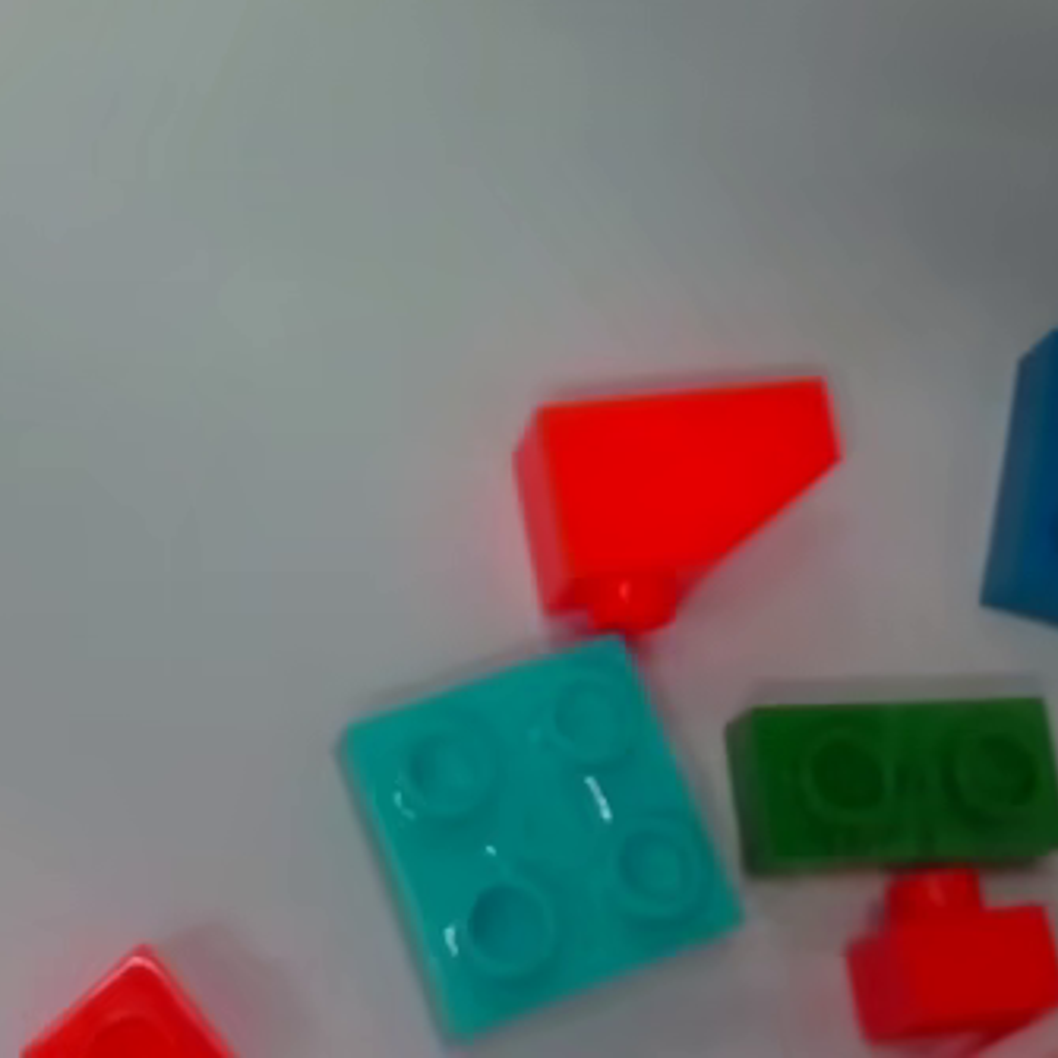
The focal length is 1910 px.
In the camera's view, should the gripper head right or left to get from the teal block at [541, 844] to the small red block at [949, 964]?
Right.
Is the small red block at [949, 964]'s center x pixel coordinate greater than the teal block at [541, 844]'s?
Yes.
